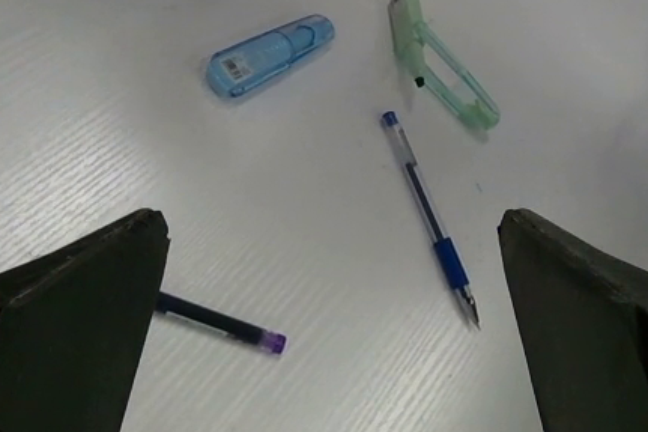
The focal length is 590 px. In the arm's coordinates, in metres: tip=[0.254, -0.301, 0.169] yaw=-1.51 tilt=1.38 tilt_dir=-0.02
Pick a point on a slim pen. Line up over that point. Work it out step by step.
Slim pen: pixel (251, 334)
Going straight down, the gripper lands at: (221, 330)
Gap right in the picture ≈ 0.015 m
Gap up in the picture ≈ -0.001 m
Picture right, in the arm's axes = (cos(yaw), sin(yaw)) = (cos(-1.51), sin(-1.51)) = (0.061, -0.998)
Picture up, in the arm's axes = (-sin(yaw), cos(yaw)) = (0.998, 0.061)
Move = gap right × picture right + gap up × picture up = 0.015 × (0.061, -0.998) + (-0.001) × (0.998, 0.061) = (0.000, -0.015) m
New position = tip + move = (0.254, -0.301) + (0.000, -0.015) = (0.254, -0.316) m
Distance to move = √(0.000² + (-0.015)²) = 0.015 m
Lined up before the move (within 0.02 m)? 0.015 < 0.02, so yes
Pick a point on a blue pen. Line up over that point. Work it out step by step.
Blue pen: pixel (445, 249)
Going straight down, the gripper lands at: (221, 330)
Gap right in the picture ≈ 0.124 m
Gap up in the picture ≈ 0.055 m
Picture right, in the arm's axes = (cos(yaw), sin(yaw)) = (cos(-1.51), sin(-1.51)) = (0.061, -0.998)
Picture up, in the arm's axes = (-sin(yaw), cos(yaw)) = (0.998, 0.061)
Move = gap right × picture right + gap up × picture up = 0.124 × (0.061, -0.998) + 0.055 × (0.998, 0.061) = (0.062, -0.120) m
New position = tip + move = (0.254, -0.301) + (0.062, -0.120) = (0.316, -0.421) m
Distance to move = √(0.062² + (-0.120)²) = 0.135 m
Lined up before the move (within 0.02 m)? 0.135 ≥ 0.02, so no
